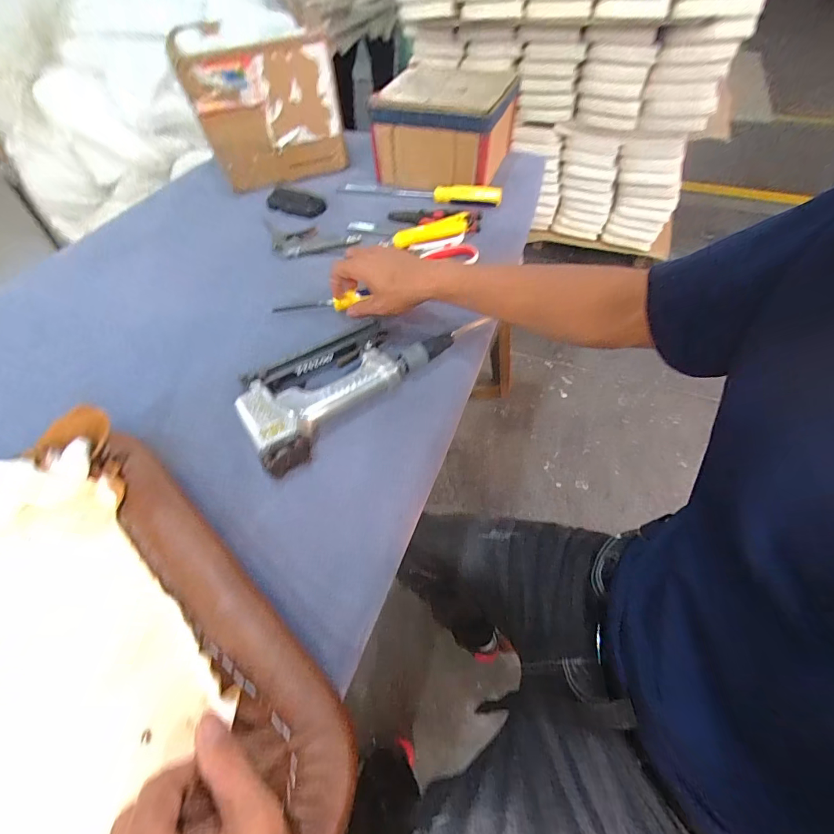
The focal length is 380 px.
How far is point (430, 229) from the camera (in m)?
0.581
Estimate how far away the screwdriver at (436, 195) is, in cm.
66.7
